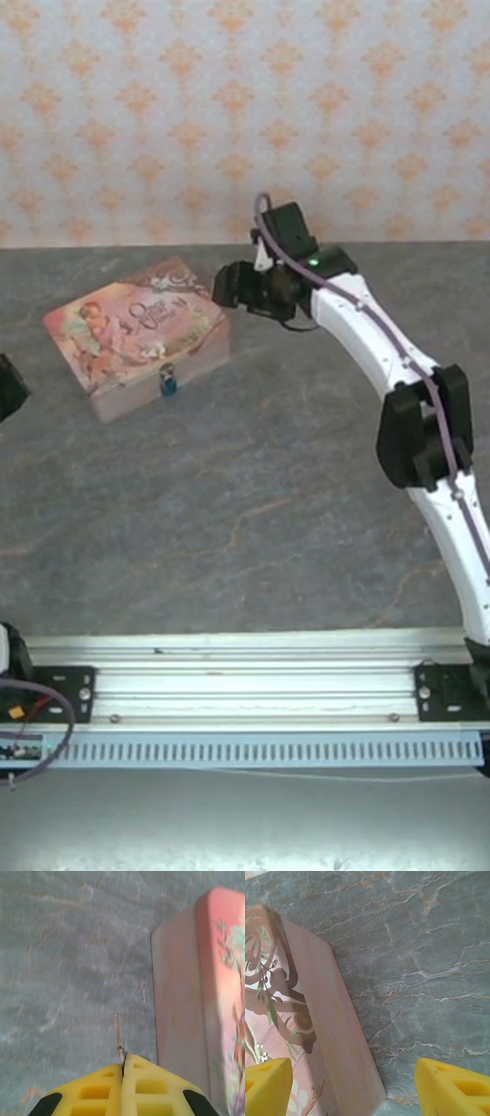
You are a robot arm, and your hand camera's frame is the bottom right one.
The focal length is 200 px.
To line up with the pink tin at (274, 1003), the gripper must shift left.
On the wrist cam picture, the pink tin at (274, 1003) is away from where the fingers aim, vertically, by 1.1 centimeters up.
